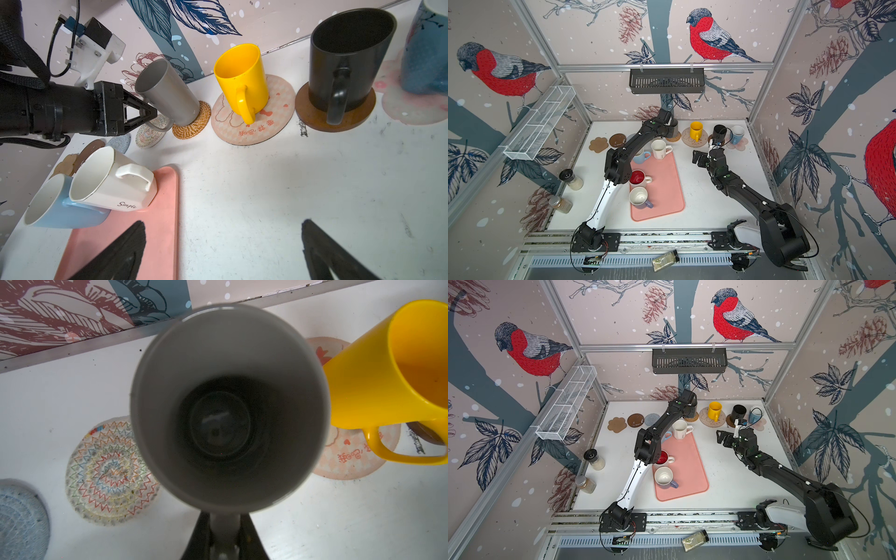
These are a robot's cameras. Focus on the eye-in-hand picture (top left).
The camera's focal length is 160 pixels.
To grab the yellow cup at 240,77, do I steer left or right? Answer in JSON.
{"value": "right"}

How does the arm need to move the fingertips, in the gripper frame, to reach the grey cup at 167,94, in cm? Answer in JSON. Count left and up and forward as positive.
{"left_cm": 10.0, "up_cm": 2.3, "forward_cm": 23.1}

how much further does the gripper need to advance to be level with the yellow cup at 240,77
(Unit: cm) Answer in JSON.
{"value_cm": 18.8}

